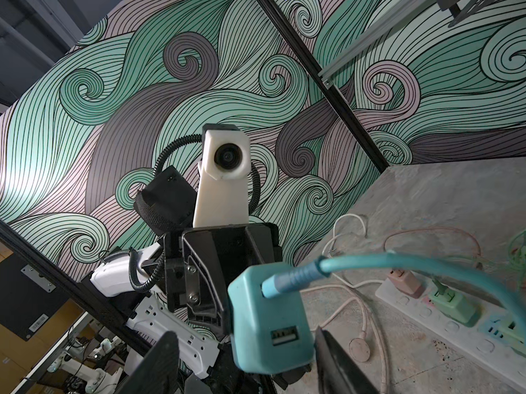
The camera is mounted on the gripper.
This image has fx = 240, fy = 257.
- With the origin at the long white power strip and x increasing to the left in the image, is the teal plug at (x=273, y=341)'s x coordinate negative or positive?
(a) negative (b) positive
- (b) positive
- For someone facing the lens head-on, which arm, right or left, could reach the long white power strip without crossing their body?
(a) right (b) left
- (b) left
